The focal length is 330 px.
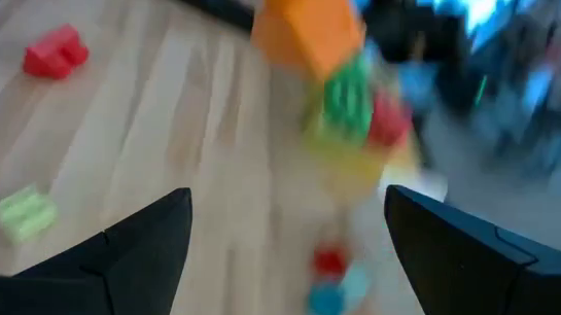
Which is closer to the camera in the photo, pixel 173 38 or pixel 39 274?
pixel 39 274

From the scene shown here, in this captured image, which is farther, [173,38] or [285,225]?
[173,38]

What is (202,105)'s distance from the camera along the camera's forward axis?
1.490 ft

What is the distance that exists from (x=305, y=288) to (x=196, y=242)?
13.4cm

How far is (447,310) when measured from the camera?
0.081 m

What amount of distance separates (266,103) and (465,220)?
469 mm

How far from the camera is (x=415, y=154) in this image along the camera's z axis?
0.687m

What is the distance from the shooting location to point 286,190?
44.9cm

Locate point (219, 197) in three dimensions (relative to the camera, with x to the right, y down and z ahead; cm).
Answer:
(-7.0, 4.5, 38.5)

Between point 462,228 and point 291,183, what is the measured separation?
1.270ft

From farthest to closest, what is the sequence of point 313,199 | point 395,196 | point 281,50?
point 313,199
point 281,50
point 395,196

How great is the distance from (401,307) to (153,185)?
0.989ft

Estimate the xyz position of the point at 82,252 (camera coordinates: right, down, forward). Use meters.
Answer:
(-0.038, 0.018, 0.063)

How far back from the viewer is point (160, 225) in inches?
3.09

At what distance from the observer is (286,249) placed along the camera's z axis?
39.5cm

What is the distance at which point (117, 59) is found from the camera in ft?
1.374

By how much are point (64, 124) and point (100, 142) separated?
0.039m

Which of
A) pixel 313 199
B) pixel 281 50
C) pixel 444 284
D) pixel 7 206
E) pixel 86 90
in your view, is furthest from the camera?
pixel 313 199

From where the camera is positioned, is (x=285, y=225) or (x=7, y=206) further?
(x=285, y=225)

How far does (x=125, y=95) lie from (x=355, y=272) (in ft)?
1.140

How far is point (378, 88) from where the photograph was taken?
64.3cm

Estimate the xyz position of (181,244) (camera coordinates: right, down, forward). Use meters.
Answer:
(-0.028, 0.024, 0.093)

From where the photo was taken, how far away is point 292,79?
61.8cm
